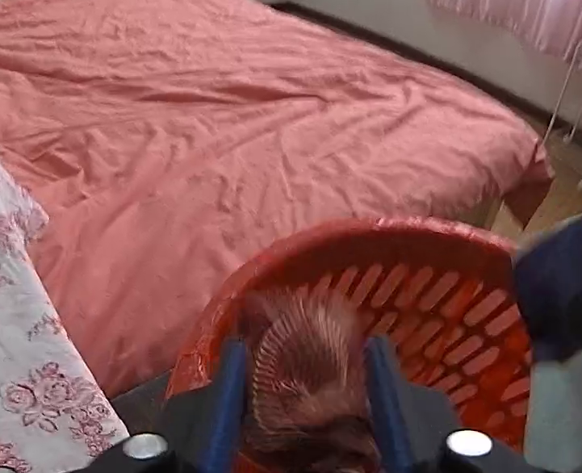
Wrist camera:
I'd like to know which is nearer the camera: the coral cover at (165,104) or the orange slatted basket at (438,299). Pretty sure it's the orange slatted basket.
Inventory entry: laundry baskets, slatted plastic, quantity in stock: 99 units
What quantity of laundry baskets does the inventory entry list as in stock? 99 units
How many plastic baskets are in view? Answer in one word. One
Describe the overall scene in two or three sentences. A gripper with blue fingers is holding a blurry, dark reddish-brown striped cloth at a plastic basket with slots in its side. Behind it is a wide surface covered in wrinkled coral fabric, with a white floral-patterned cloth at the left. A pale pink curtain hangs in the top right corner.
